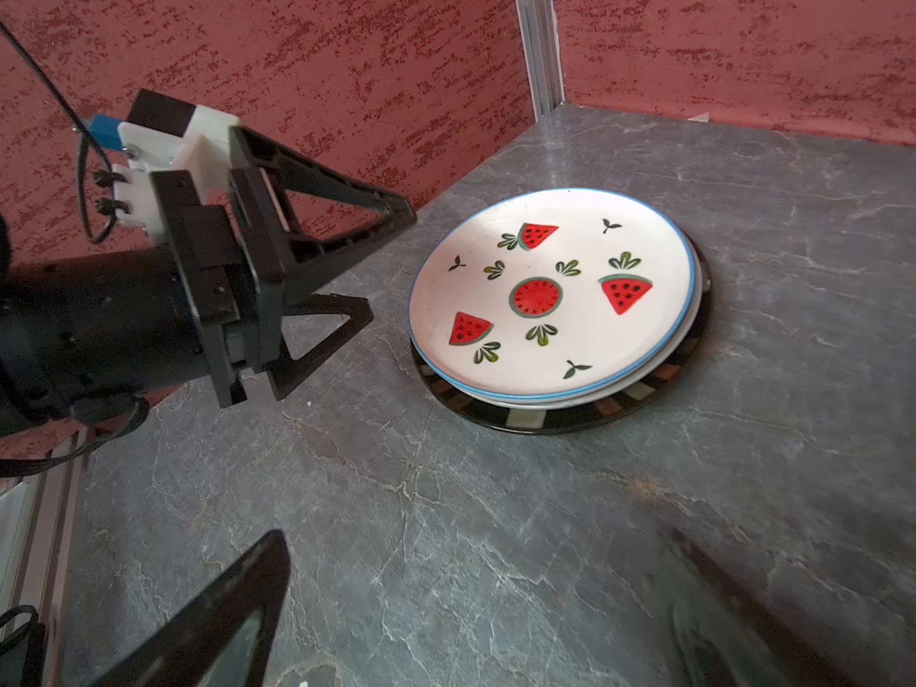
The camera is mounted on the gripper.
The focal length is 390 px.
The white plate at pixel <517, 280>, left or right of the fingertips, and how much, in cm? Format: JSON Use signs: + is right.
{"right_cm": 4.7}
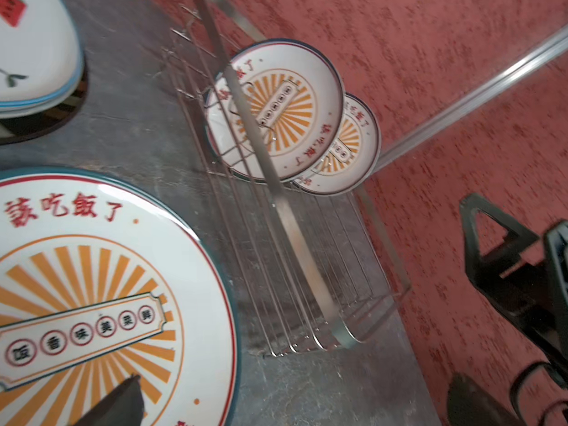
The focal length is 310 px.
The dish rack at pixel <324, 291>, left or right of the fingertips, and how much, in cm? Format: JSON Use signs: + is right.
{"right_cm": 2.6}
